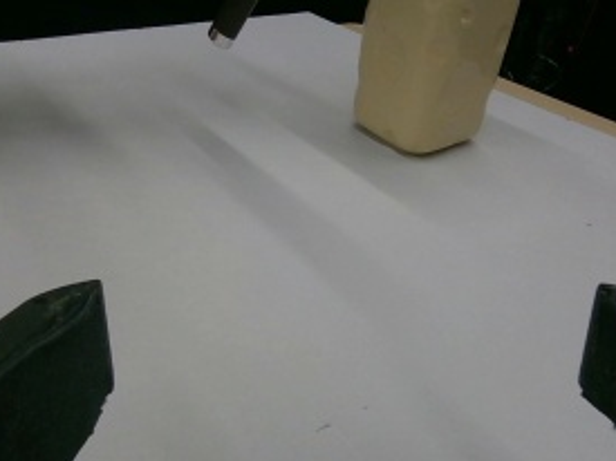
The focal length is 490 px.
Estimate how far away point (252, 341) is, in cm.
21.7
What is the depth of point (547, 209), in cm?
31.9
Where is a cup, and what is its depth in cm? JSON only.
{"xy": [428, 72], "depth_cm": 32.2}
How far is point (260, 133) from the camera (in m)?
0.383
